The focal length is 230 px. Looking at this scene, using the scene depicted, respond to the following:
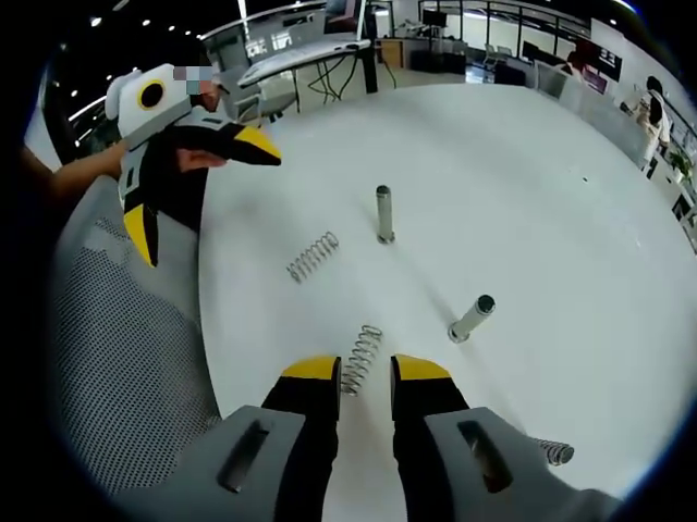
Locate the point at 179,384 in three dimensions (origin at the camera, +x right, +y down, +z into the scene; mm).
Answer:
(-166, 120, 139)

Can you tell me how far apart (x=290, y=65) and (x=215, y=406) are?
51.3 centimetres

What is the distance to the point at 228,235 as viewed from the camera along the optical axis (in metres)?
0.244

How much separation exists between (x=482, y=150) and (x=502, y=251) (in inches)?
7.56

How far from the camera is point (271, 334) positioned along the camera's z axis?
0.171 metres

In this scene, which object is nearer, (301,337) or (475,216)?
(301,337)

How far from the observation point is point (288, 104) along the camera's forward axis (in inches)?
66.97

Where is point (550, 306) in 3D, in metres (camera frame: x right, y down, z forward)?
(0.171, 0.045, 0.150)

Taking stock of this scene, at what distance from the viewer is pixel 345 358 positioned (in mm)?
156

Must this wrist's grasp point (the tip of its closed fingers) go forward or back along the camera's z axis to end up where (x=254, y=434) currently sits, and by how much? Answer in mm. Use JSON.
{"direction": "back", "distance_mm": 80}

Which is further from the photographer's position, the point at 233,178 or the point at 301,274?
the point at 233,178

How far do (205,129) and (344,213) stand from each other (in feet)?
0.541

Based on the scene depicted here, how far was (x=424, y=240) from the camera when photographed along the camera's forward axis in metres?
0.207

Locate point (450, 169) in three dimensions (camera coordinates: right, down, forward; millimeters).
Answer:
(118, -111, 266)

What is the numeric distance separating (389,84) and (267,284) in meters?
4.064

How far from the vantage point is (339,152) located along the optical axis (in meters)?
0.313

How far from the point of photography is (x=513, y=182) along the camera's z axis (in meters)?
0.243

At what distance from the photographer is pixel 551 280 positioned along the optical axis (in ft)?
0.534

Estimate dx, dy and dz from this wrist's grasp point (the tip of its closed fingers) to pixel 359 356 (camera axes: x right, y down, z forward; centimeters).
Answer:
(-0.3, 1.1, 3.0)

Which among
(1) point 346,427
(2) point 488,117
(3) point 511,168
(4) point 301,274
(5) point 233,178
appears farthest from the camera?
(2) point 488,117

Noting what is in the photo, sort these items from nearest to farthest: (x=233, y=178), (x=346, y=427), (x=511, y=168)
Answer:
(x=346, y=427), (x=511, y=168), (x=233, y=178)

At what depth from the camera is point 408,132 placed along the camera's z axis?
333mm

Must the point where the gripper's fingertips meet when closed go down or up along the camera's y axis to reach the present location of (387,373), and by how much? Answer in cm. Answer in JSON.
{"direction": "down", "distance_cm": 2.1}

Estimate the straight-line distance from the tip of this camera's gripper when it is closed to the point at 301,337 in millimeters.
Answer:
65

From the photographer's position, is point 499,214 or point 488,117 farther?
point 488,117

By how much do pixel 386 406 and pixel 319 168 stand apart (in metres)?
0.284

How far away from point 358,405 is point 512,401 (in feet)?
0.375
